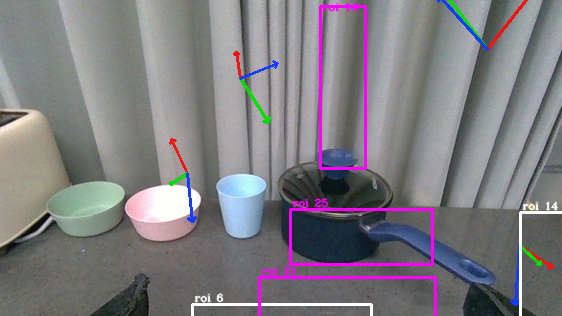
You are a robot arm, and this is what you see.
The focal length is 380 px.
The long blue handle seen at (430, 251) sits 38.1cm from the gripper's fingertips.
